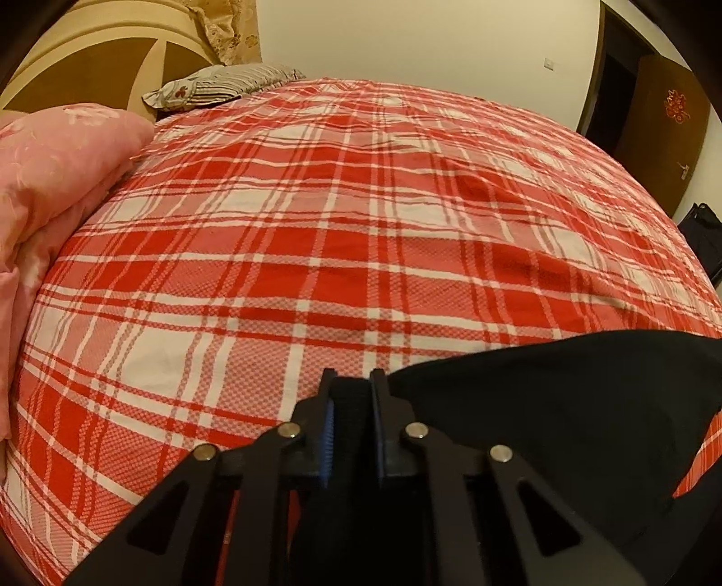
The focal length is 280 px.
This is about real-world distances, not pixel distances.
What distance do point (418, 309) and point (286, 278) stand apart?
82 millimetres

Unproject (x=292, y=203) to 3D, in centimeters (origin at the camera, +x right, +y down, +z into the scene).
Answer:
(-5.1, -8.9, 22.0)

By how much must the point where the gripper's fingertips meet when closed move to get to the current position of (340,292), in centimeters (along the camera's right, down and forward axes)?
(-0.7, -4.3, 3.2)

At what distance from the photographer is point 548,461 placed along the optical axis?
0.286 ft

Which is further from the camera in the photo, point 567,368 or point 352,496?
point 567,368

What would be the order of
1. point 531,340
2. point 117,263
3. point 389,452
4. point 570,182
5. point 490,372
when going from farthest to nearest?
1. point 570,182
2. point 117,263
3. point 531,340
4. point 490,372
5. point 389,452

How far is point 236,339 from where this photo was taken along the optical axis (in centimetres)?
14.0

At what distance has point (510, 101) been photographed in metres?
1.38

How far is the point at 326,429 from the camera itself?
0.08m

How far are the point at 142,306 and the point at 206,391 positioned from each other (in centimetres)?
8.6

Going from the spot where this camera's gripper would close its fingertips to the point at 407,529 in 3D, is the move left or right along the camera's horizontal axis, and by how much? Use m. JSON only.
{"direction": "right", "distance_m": 0.021}

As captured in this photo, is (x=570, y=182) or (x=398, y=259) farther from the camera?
(x=570, y=182)

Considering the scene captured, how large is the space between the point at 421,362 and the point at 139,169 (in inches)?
18.84

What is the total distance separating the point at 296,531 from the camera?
0.07m

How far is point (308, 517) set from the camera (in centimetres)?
7.7

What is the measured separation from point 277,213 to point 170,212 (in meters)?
0.12

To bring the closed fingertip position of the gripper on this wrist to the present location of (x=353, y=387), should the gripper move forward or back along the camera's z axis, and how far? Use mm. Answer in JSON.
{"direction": "back", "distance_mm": 21}

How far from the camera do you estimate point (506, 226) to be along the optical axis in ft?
0.71

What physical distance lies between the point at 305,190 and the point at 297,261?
3.71 inches

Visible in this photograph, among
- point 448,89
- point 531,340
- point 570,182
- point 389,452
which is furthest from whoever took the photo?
point 448,89

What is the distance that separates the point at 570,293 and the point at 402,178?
0.627 feet

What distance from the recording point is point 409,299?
0.16m

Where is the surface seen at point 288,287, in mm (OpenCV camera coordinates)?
(-38, -12, 163)

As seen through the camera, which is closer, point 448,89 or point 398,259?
point 398,259

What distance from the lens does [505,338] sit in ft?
0.48

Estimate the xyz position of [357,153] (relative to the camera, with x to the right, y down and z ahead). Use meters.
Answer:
(0.006, -0.181, 0.289)

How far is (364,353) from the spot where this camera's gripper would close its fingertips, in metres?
0.02
